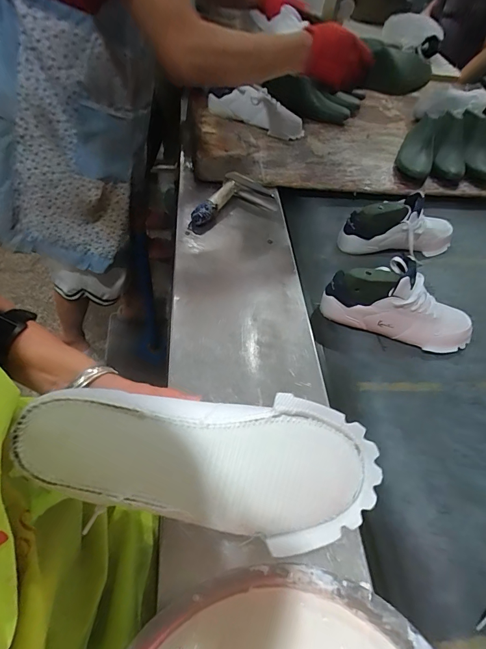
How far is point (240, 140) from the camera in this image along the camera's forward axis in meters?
1.023

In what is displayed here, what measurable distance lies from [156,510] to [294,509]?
10.9 centimetres

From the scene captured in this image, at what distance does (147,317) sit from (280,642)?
4.033ft

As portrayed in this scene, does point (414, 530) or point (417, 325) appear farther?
point (417, 325)

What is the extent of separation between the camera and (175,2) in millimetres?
547

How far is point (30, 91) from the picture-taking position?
692mm

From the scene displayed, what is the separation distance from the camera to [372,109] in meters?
1.209

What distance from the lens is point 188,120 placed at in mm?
1065

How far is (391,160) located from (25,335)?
104.7 centimetres

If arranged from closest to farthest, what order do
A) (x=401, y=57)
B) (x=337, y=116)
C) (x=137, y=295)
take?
(x=401, y=57) → (x=337, y=116) → (x=137, y=295)

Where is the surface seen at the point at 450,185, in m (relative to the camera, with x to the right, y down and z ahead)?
(0.551, -0.368, 0.980)

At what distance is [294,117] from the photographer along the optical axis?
1072 millimetres

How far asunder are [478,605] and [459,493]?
0.129 meters

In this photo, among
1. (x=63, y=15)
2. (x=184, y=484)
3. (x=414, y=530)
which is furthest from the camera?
(x=63, y=15)

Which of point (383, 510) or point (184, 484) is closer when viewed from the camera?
point (184, 484)

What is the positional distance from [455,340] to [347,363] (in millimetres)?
217

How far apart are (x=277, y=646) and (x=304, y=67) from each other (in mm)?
916

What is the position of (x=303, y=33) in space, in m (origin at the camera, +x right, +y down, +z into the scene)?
(0.109, -0.525, 0.667)

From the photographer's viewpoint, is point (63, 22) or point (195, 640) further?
point (63, 22)

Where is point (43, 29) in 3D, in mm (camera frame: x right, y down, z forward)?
(-338, -499, 625)

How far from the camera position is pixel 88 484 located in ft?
0.907

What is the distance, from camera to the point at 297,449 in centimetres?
31.1

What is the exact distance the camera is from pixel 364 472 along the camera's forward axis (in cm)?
32.7
